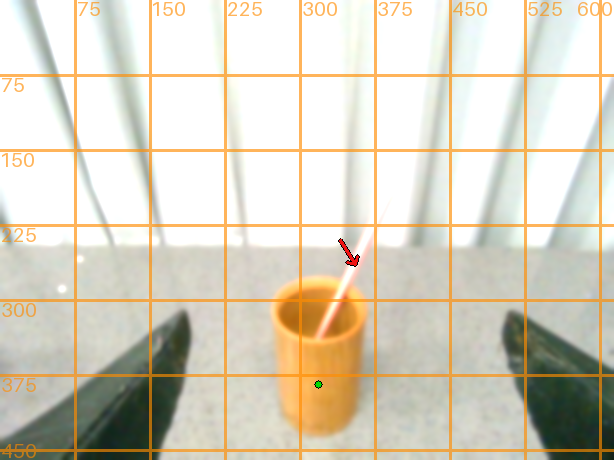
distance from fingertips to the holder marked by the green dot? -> ~0.24 meters
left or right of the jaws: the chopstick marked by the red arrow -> Right
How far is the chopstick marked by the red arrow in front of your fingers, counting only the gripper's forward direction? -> ~0.20 meters
